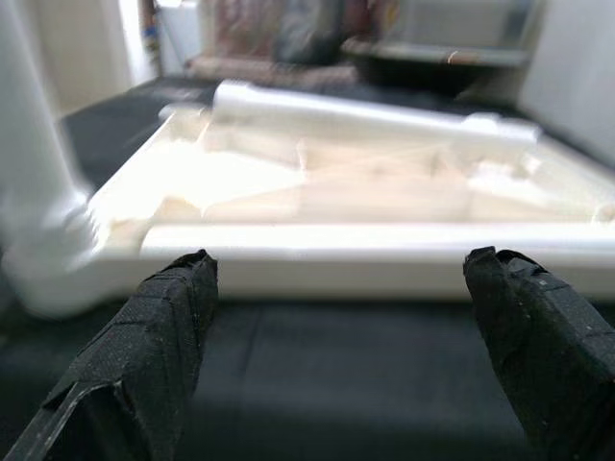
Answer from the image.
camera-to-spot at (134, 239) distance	0.249 metres
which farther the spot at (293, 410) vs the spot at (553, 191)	The spot at (553, 191)
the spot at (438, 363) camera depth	0.227 metres
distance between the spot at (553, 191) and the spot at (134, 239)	0.438 metres
